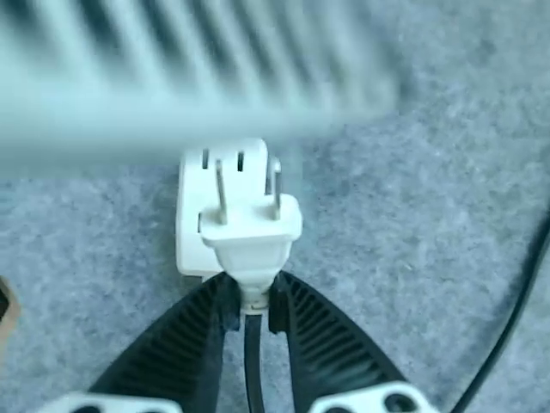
Estimate the distance between the camera and the spot at 467,126. Give it in millimetres. Number only.
Answer:
156
The spot at 186,316 is how far from the camera? Give it in millimetres. Number only.
Answer:
100
How far back from the lens is the spot at 287,151? Give it in millimetres. Number only.
Answer:
152
